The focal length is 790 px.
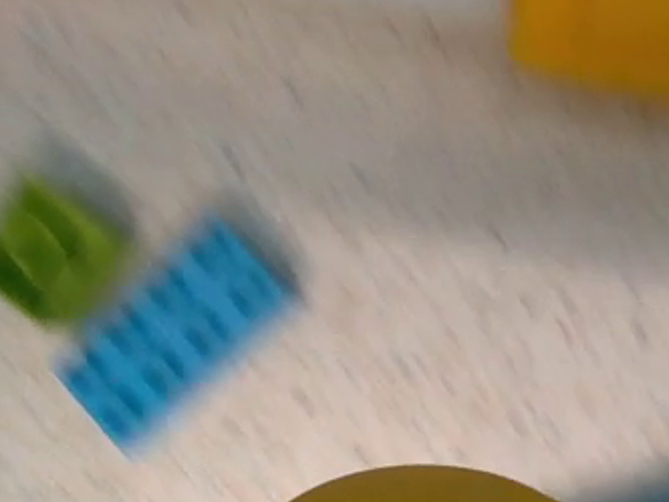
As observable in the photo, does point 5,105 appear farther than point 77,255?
Yes

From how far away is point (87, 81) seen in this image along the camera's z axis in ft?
0.82

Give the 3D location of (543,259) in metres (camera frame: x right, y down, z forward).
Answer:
(0.059, 0.002, 0.220)

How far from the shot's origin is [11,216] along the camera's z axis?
22.7 cm

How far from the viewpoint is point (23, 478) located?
0.799 ft

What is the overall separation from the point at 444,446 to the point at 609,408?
48mm

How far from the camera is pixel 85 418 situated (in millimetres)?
241

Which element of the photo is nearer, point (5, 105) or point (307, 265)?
point (307, 265)

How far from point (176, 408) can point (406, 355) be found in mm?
65

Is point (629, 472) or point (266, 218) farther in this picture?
point (266, 218)

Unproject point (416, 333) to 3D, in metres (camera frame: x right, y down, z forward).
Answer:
(0.024, 0.024, 0.225)

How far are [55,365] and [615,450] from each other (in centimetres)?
16.7

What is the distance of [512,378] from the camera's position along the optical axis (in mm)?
219

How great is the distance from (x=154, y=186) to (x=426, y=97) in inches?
3.32

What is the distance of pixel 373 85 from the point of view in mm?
233

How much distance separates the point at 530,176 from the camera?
22.3 cm

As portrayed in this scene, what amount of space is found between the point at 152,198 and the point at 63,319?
0.04 m

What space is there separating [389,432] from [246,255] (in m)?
0.07

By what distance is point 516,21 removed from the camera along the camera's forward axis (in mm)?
190

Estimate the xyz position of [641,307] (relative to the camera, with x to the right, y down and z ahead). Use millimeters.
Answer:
(86, 16, 214)

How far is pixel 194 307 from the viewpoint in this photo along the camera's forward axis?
218mm
